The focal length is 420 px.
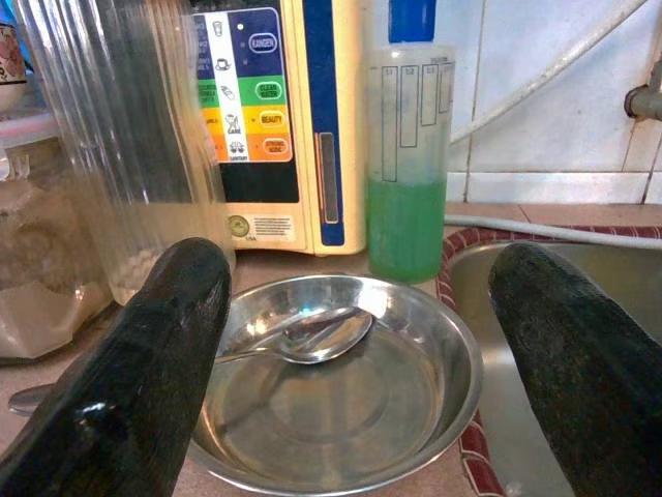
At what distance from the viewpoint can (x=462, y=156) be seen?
0.464 metres

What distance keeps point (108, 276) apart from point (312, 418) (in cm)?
17.4

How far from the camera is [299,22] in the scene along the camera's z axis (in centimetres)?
26.1

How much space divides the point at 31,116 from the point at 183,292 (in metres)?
0.232

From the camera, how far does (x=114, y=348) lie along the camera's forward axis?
6.4 cm

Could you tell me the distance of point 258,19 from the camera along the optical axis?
0.867 ft

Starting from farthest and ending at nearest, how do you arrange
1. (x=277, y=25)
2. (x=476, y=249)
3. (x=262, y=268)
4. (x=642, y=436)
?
(x=476, y=249)
(x=262, y=268)
(x=277, y=25)
(x=642, y=436)

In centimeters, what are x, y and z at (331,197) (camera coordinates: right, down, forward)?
(-0.2, -4.0, 31.3)

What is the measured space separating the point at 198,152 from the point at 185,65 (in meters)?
0.056

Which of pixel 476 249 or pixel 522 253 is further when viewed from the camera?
pixel 476 249

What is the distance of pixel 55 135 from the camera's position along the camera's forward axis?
0.800 ft

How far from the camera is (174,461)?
0.240 feet

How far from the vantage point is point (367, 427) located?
0.213m

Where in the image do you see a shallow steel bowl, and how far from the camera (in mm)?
(341, 387), 239 mm

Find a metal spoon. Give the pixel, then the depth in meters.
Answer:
(309,338), 0.264 meters

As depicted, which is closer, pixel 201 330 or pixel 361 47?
pixel 201 330

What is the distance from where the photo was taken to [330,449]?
0.201 meters

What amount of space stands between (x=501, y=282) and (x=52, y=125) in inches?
10.39

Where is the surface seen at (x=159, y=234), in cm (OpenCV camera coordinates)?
(-11.8, -1.1, 28.1)
